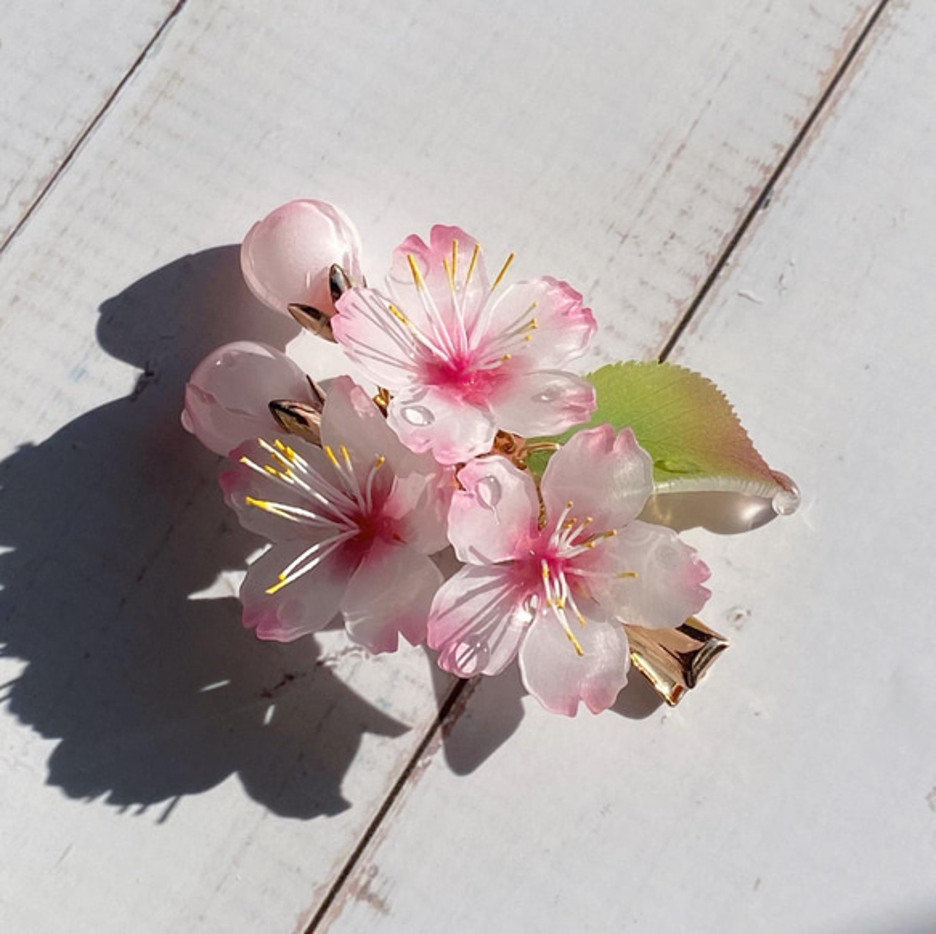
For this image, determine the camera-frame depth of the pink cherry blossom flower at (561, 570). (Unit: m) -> Around 0.177 meters
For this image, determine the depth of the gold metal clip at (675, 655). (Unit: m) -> Around 0.191 meters
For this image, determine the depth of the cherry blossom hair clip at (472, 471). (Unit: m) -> Around 0.173 meters
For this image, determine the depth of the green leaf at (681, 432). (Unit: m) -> Around 0.193 meters
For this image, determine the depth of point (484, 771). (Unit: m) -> Around 0.210 meters
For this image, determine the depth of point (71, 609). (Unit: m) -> Around 0.208 meters
